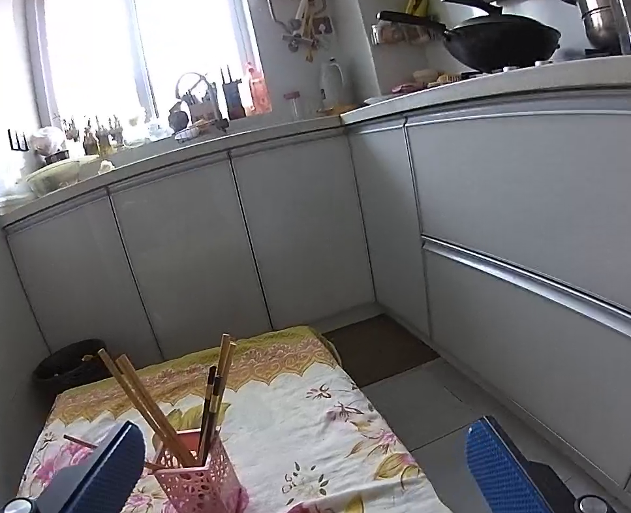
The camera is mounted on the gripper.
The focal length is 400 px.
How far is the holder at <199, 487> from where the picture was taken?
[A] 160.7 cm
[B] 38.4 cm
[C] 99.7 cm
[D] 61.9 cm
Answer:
[B] 38.4 cm
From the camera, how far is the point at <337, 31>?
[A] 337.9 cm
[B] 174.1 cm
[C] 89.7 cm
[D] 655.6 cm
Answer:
[B] 174.1 cm
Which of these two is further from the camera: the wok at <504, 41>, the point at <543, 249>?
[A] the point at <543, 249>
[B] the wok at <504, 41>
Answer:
[B] the wok at <504, 41>
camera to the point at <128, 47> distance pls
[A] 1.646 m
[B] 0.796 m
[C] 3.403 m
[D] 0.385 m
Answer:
[A] 1.646 m
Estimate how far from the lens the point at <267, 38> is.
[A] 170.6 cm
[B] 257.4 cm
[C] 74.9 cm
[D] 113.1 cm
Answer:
[A] 170.6 cm
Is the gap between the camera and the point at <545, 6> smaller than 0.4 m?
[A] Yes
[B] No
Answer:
[B] No
